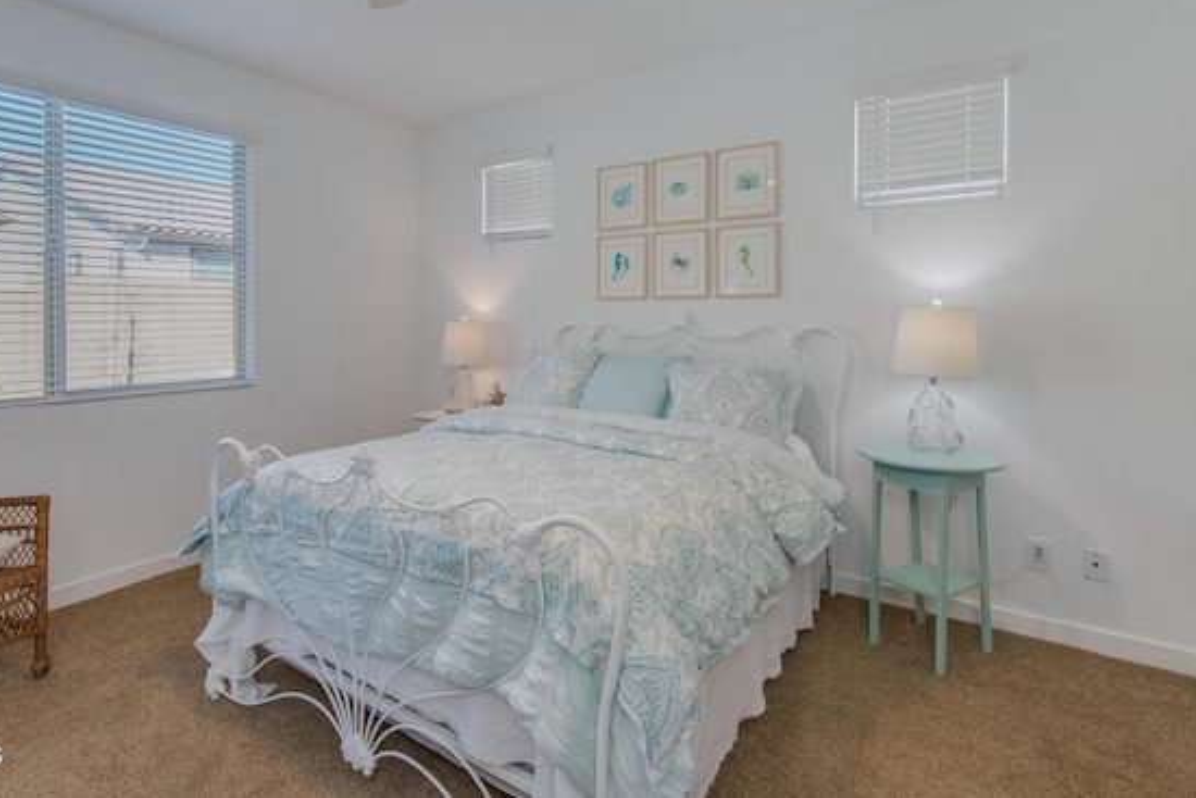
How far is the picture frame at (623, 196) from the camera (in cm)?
367.6
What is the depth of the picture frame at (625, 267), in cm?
368.4
